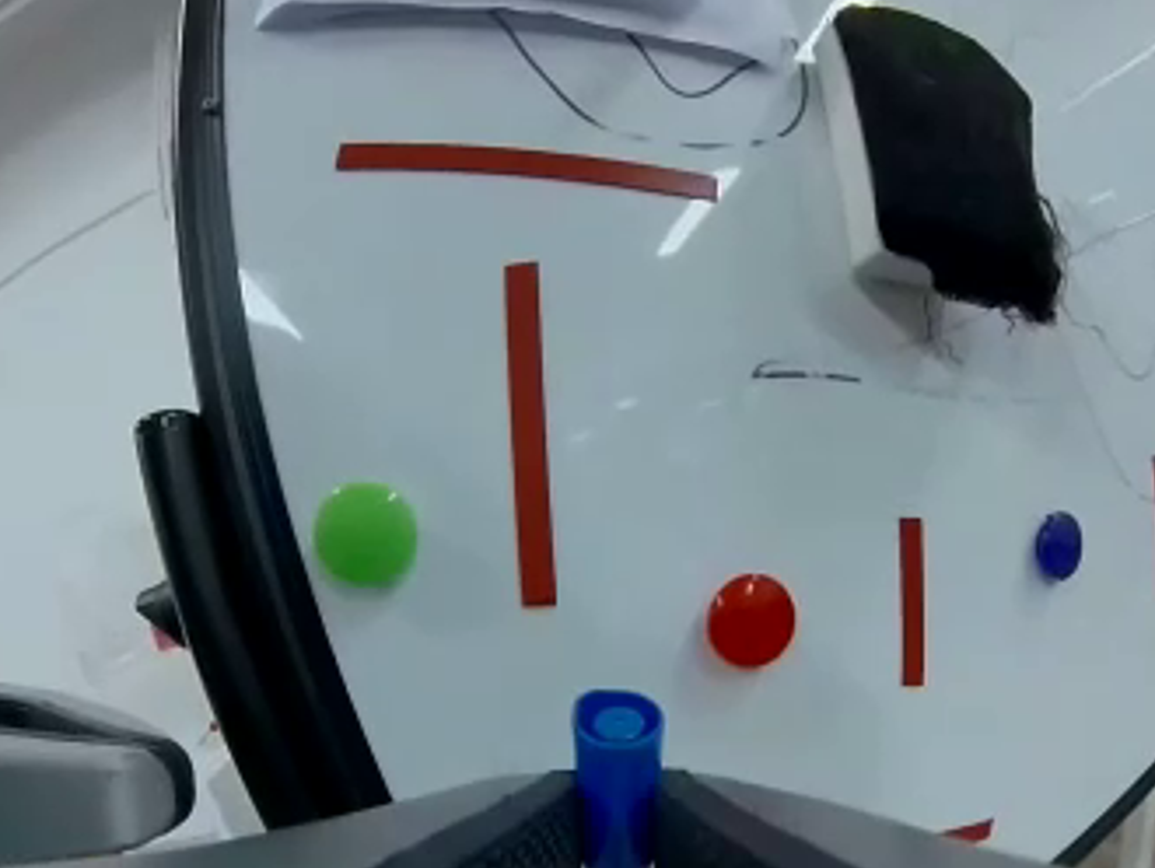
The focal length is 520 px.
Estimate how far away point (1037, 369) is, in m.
0.198
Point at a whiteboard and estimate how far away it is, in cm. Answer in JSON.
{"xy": [771, 463], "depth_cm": 17.1}
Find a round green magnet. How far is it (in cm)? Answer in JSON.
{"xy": [369, 526], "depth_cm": 13.8}
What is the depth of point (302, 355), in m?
0.143
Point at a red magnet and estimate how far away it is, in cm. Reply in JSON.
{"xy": [747, 621], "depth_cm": 16.2}
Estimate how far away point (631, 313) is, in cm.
16.2
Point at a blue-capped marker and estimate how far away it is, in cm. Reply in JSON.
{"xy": [617, 726], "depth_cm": 10.2}
